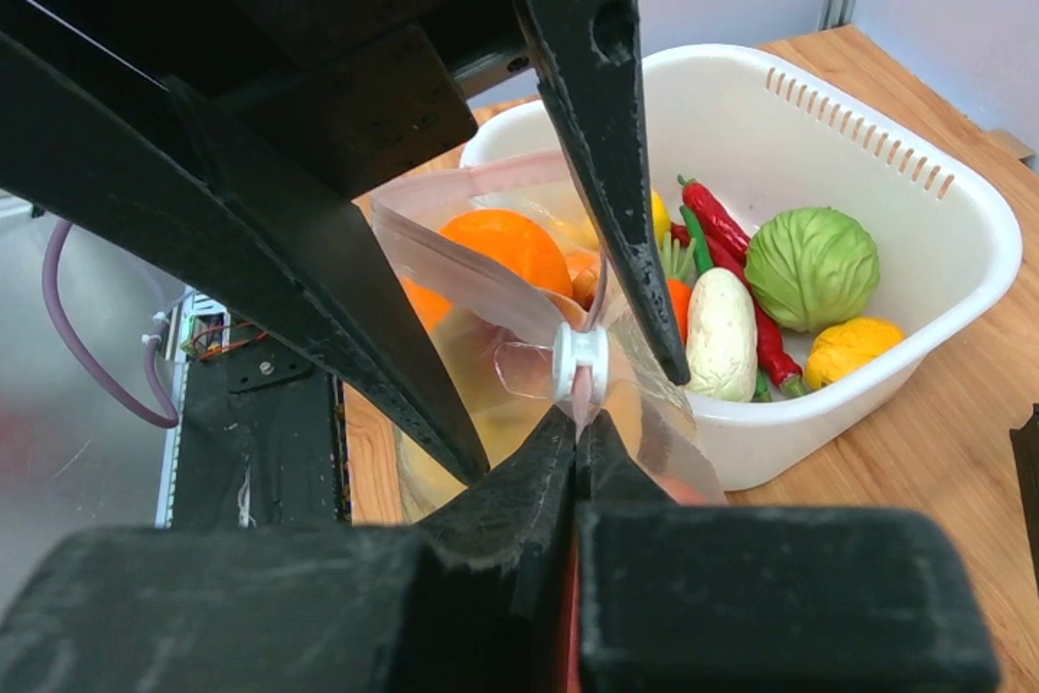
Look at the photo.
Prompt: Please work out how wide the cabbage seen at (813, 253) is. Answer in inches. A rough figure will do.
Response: roughly 4 in

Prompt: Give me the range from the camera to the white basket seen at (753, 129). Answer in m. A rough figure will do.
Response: roughly 0.54 m

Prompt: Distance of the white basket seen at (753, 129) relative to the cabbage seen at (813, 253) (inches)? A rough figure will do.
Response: roughly 6 in

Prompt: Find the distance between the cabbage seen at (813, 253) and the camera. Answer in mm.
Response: roughly 450 mm

